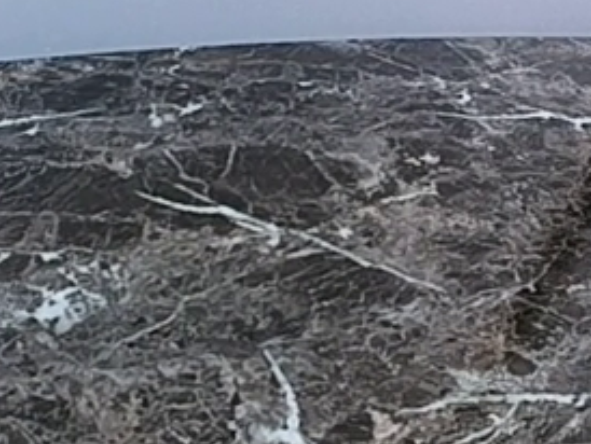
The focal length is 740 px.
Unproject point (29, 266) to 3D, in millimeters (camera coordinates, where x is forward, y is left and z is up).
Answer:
(335, 126, -21)

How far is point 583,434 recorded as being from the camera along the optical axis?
31.8 centimetres

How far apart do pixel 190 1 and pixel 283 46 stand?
0.265 ft

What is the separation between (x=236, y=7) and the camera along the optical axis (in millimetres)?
576

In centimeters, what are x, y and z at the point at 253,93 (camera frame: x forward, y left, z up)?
(50.1, 2.8, 8.8)

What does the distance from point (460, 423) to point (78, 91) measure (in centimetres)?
31.5

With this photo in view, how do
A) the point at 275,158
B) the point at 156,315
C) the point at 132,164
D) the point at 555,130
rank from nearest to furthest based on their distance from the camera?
the point at 156,315 → the point at 132,164 → the point at 275,158 → the point at 555,130

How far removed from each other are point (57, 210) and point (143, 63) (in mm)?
177

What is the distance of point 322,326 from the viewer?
1.121 ft

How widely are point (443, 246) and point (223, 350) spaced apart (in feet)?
0.491

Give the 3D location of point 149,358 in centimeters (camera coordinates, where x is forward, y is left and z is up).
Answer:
(30.7, 6.1, -5.8)

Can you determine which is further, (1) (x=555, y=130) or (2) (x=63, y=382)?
(1) (x=555, y=130)

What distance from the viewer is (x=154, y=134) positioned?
1.445ft

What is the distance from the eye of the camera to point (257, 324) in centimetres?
33.5

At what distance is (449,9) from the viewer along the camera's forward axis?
0.676m

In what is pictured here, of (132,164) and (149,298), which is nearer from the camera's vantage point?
(149,298)

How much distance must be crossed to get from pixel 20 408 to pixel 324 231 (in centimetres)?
18.9

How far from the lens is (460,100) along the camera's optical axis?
0.556 meters

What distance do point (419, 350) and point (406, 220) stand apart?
0.099 m

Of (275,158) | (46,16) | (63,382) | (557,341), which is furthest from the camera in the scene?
(46,16)

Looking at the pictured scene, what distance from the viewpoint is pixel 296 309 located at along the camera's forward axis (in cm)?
34.8

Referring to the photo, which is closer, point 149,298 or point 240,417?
point 240,417

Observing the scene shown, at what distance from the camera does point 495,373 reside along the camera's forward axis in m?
0.339
